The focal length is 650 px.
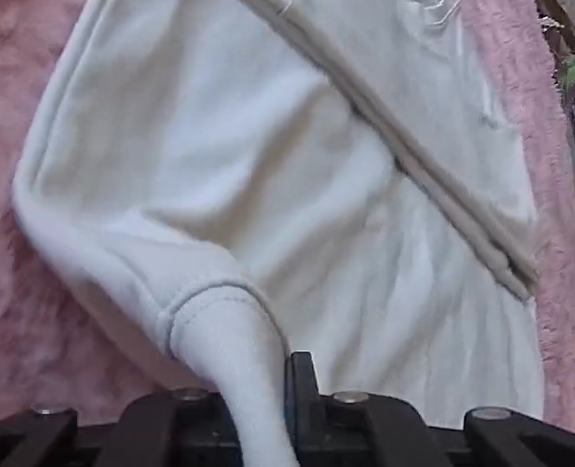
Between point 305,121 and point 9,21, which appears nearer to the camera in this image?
point 9,21

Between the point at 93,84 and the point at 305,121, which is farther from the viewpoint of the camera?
the point at 305,121

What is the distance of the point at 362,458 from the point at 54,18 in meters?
0.202

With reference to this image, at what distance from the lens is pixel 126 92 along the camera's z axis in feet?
0.799

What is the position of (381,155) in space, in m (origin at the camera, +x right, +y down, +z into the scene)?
(0.058, -0.048, 0.388)

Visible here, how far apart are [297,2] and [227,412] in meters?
0.283

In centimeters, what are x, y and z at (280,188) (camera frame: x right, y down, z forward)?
(-0.3, -2.2, 30.4)

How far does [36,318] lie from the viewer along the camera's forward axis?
0.645 ft

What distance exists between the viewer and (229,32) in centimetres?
30.7

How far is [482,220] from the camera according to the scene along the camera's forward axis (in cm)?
47.6

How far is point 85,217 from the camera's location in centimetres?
20.8

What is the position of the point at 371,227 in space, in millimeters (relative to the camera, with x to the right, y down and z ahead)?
(47, -4, 361)

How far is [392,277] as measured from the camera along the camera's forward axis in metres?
0.365

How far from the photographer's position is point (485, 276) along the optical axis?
0.477 m

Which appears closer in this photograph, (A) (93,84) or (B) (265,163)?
(A) (93,84)

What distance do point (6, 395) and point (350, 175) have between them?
0.227m

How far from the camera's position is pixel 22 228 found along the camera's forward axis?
193 millimetres

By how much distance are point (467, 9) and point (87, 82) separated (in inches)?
23.40

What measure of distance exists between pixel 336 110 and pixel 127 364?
0.203m

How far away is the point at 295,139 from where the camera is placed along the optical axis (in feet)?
1.057
